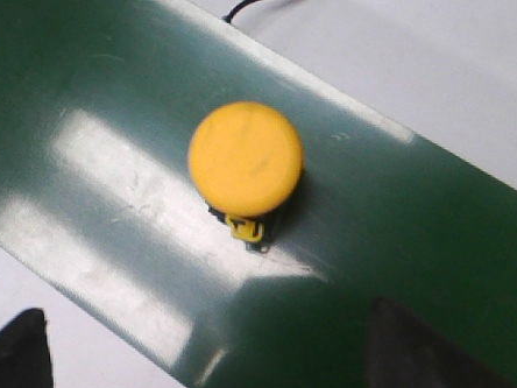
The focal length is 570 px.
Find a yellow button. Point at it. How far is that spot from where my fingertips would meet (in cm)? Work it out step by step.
Where the fingertips would meet: at (219, 349), depth ≈ 11.7 cm
Yellow button: at (246, 155), depth ≈ 19.4 cm
Ahead = object depth − fingertip depth = 19.4 − 11.7 = 7.7 cm
Right of the fingertips ≈ 1.1 cm
Down from the fingertips ≈ -4.4 cm
Total distance = √(ahead² + right² + down²) = √(7.7² + 1.1² + (-4.4)²) = 8.9 cm
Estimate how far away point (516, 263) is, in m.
0.24
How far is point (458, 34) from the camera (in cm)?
33.2
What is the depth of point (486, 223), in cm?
24.0
